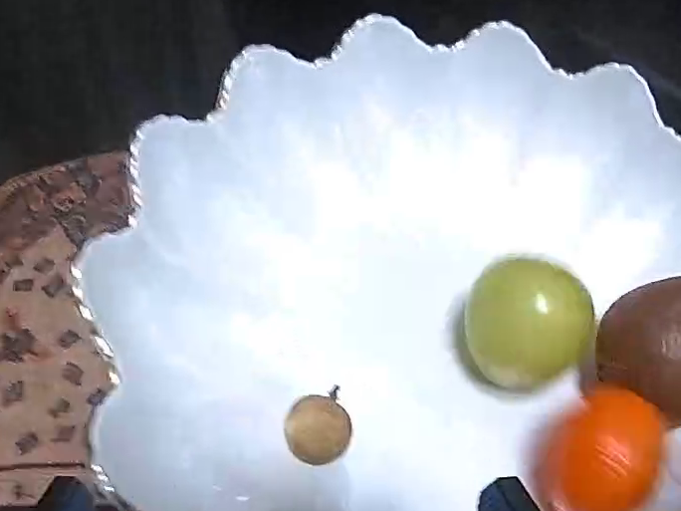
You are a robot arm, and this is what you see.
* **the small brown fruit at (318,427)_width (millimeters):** 23
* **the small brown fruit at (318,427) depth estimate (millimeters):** 204
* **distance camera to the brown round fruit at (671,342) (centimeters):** 18.5
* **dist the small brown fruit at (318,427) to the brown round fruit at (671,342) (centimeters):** 13.0
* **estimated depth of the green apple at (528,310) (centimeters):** 19.9
